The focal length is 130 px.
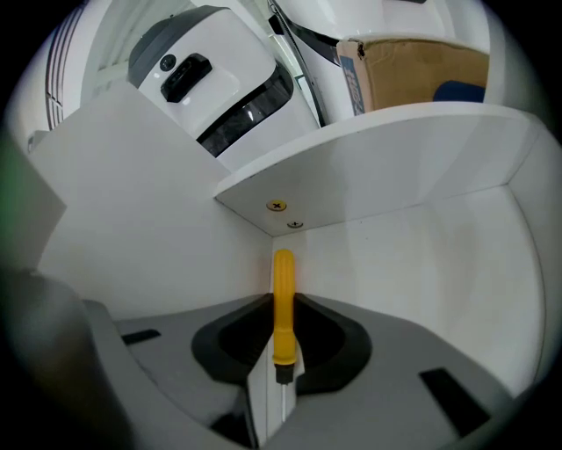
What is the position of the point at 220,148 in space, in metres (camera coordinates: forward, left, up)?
(0.411, 0.224, 0.288)

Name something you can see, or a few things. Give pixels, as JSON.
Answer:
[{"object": "handle", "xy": [284, 298]}]

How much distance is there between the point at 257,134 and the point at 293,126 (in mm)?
134

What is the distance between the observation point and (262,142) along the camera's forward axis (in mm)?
428

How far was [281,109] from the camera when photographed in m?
0.356

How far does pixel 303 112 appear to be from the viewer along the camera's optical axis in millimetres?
403

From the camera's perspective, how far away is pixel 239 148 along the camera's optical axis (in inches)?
16.75

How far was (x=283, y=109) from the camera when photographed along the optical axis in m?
0.358

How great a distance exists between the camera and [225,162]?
452mm

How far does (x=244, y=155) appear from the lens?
448 mm

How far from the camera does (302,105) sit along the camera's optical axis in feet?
1.275

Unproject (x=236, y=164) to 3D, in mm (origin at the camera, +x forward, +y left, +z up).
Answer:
(471, 180, 246)
